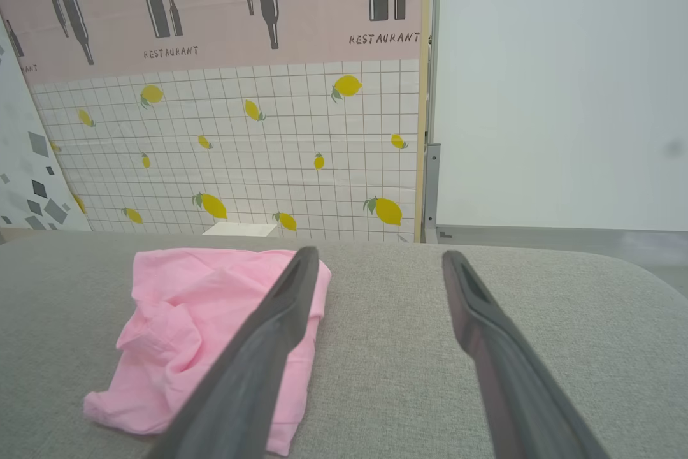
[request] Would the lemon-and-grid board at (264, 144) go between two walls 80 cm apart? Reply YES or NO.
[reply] YES.
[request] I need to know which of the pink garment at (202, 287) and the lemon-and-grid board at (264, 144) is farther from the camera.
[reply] The lemon-and-grid board.
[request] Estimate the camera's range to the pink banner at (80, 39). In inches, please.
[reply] ~34.1 in.
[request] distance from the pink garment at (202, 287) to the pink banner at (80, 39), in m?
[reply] ~1.095 m.
